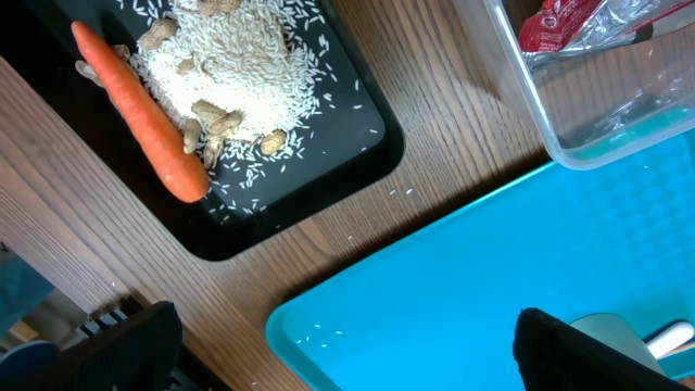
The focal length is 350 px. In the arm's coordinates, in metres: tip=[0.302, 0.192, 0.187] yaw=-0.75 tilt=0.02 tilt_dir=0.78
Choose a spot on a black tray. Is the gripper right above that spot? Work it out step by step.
Black tray: pixel (351, 155)
Where the gripper would land: (348, 132)
Offset right in the image ≈ 0.003 m
Offset up in the image ≈ -0.019 m
Image right, in the arm's axes = (cos(yaw), sin(yaw)) = (cos(-0.75), sin(-0.75)) = (0.732, -0.682)
Image up, in the arm's axes = (-sin(yaw), cos(yaw)) = (0.682, 0.732)
Move = offset right × image right + offset up × image up = 0.003 × (0.732, -0.682) + (-0.019) × (0.682, 0.732) = (-0.011, -0.016) m
New position = tip + move = (0.302, 0.192) + (-0.011, -0.016) = (0.291, 0.176) m
Length of the move = √((-0.011)² + (-0.016)²) = 0.019 m
Lined up (within 0.02 m)? 0.019 < 0.02, so yes
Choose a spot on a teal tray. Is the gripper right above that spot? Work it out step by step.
Teal tray: pixel (570, 244)
Where the gripper would land: (348, 132)
Offset right in the image ≈ 0.199 m
Offset up in the image ≈ -0.099 m
Image right, in the arm's axes = (cos(yaw), sin(yaw)) = (cos(-0.75), sin(-0.75)) = (0.732, -0.682)
Image up, in the arm's axes = (-sin(yaw), cos(yaw)) = (0.682, 0.732)
Move = offset right × image right + offset up × image up = 0.199 × (0.732, -0.682) + (-0.099) × (0.682, 0.732) = (0.078, -0.208) m
New position = tip + move = (0.302, 0.192) + (0.078, -0.208) = (0.380, -0.016) m
Length of the move = √(0.078² + (-0.208)²) = 0.222 m
Lined up (within 0.02 m)? 0.222 ≥ 0.02, so no
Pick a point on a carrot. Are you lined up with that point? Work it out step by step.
Carrot: pixel (177, 166)
Where the gripper would land: (348, 132)
Offset right in the image ≈ -0.123 m
Offset up in the image ≈ -0.019 m
Image right, in the arm's axes = (cos(yaw), sin(yaw)) = (cos(-0.75), sin(-0.75)) = (0.732, -0.682)
Image up, in the arm's axes = (-sin(yaw), cos(yaw)) = (0.682, 0.732)
Move = offset right × image right + offset up × image up = -0.123 × (0.732, -0.682) + (-0.019) × (0.682, 0.732) = (-0.103, 0.070) m
New position = tip + move = (0.302, 0.192) + (-0.103, 0.070) = (0.199, 0.262) m
Length of the move = √((-0.103)² + 0.070²) = 0.125 m
Lined up (within 0.02 m)? 0.125 ≥ 0.02, so no
